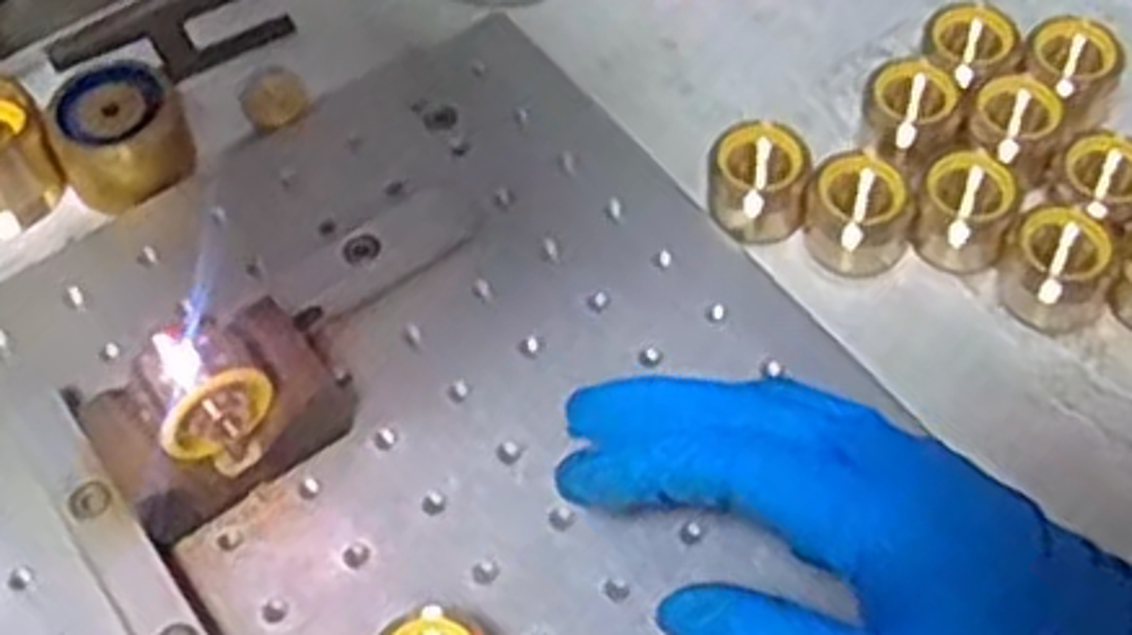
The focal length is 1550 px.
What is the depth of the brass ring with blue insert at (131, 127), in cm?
49.6
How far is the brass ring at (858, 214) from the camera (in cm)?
47.1
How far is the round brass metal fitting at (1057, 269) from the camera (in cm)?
45.8
